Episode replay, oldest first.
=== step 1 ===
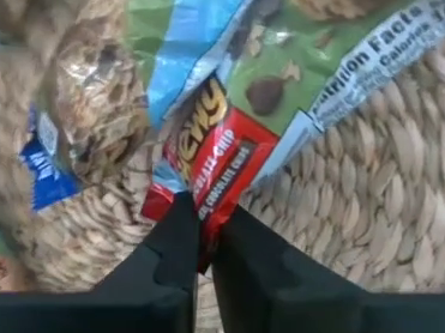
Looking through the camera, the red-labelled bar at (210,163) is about 8.6 cm away.
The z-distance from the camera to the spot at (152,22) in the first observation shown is 7.5 cm.
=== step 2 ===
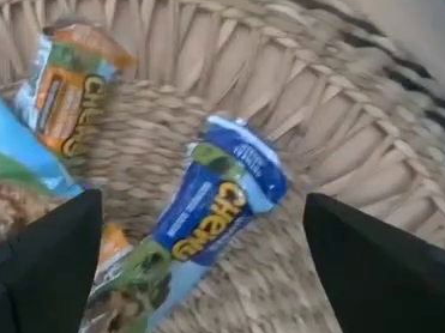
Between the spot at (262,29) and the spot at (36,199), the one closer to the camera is the spot at (36,199).
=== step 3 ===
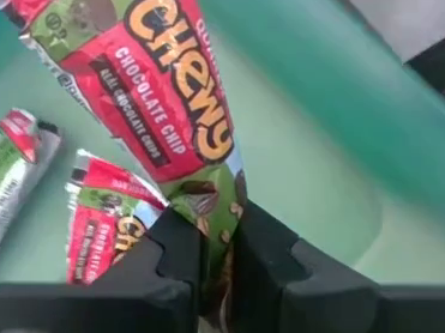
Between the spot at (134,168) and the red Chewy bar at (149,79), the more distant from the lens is the spot at (134,168).
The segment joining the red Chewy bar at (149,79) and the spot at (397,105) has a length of 9.0 cm.
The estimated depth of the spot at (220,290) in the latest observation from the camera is 8.7 cm.
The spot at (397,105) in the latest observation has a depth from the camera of 12.7 cm.
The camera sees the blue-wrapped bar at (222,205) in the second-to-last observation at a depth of 13.6 cm.
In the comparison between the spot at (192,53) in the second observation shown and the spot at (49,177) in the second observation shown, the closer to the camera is the spot at (49,177) in the second observation shown.
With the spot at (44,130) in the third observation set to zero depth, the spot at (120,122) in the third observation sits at -7.6 cm.
